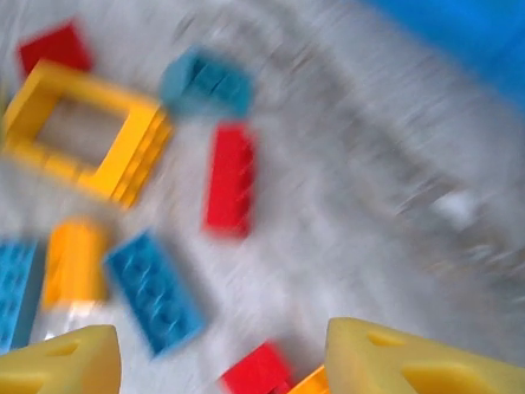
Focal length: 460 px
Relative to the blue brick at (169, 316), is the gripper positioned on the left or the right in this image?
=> right
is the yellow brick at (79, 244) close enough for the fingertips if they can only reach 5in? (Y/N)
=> N
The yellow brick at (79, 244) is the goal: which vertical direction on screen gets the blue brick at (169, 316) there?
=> up
